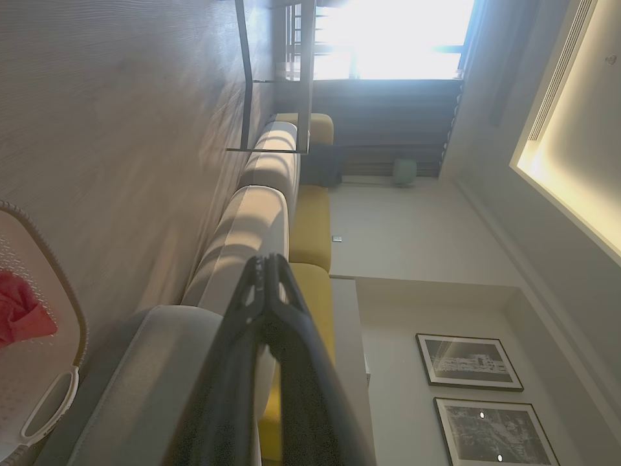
### How far into the scene is point (15, 199), counting from the camera?
(A) 2.6 feet
(B) 7.5 feet
(C) 4.4 feet
(D) 1.5 feet
(D) 1.5 feet

### I need to know which of point (41, 405) and point (576, 195) is farther from the camera.
(A) point (41, 405)
(B) point (576, 195)
(B) point (576, 195)

### Next, the distance between point (540, 211) and point (155, 221).
(A) 11.0 feet
(B) 5.1 feet
(C) 2.3 feet
(A) 11.0 feet

### If you stretched a string from point (15, 199) straight to point (482, 105), how long would it be?
(A) 25.4 feet
(B) 14.2 feet
(B) 14.2 feet

### please estimate depth for point (482, 105)
(A) 22.7 feet
(B) 12.3 feet
(B) 12.3 feet

